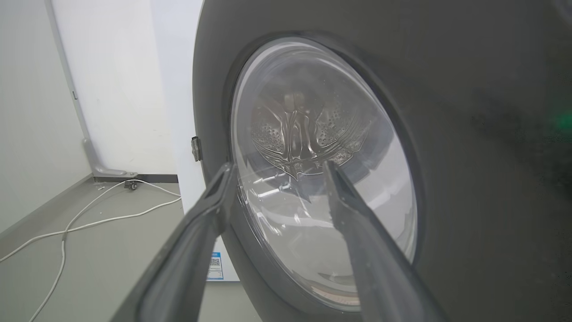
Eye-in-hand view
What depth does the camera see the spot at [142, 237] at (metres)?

about 0.830 m

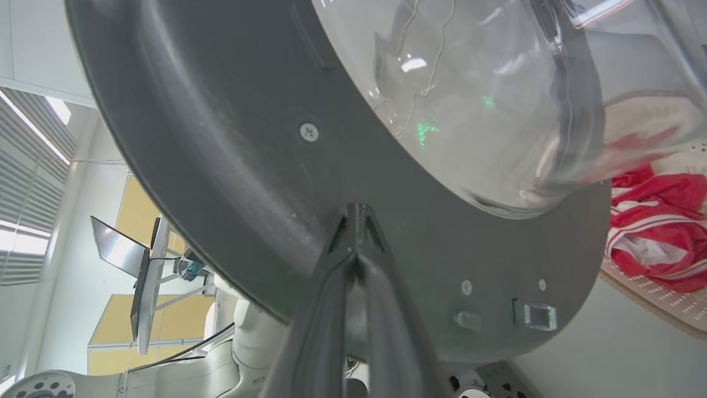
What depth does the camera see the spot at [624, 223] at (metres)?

about 0.395 m

